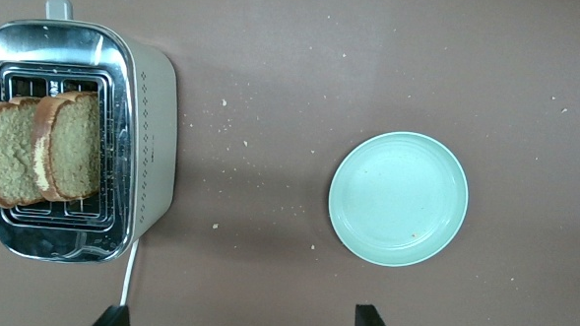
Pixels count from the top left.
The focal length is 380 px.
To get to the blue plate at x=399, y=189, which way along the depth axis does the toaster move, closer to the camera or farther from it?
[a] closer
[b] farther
[b]
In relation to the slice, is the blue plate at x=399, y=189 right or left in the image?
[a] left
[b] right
[b]
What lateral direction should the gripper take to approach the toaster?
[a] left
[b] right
[a]
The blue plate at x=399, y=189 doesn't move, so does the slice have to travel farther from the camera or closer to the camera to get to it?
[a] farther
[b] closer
[a]
